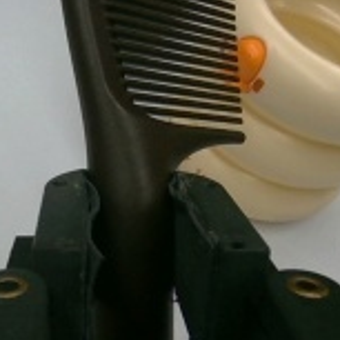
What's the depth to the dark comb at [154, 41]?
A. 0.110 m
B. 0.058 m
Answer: A
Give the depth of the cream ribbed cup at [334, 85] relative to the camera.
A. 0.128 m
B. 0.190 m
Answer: B
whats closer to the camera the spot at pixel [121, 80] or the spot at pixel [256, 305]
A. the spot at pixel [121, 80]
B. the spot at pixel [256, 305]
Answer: B
